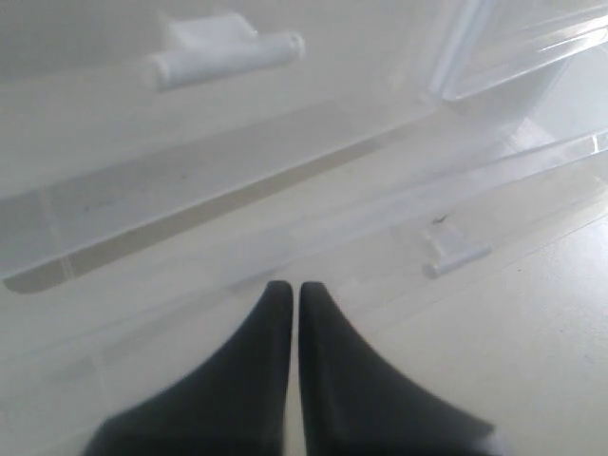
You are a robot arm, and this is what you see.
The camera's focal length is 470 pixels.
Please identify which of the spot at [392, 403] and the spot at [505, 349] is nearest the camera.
The spot at [392, 403].

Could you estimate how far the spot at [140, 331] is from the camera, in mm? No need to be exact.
Approx. 239 millimeters.

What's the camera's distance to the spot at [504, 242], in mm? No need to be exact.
Approx. 351 millimeters.

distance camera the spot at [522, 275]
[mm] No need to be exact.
Approx. 331 millimeters.

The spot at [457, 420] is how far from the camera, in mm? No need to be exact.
Approx. 64 millimeters.

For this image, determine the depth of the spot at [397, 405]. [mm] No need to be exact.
Approx. 67 millimeters.

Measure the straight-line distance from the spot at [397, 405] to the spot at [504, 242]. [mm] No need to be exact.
Approx. 316 millimeters.

